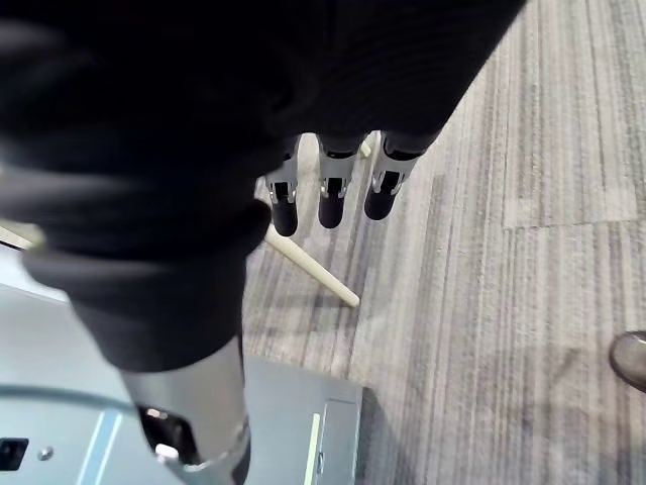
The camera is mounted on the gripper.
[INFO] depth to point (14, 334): 18.0 centimeters
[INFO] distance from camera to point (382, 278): 54.5 centimeters
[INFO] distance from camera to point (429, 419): 42.1 centimeters
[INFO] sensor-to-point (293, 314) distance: 64.0 centimeters
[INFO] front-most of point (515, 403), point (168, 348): point (168, 348)
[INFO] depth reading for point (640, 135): 39.3 centimeters
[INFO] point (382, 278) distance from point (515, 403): 25.4 centimeters
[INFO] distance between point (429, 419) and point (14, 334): 45.1 centimeters
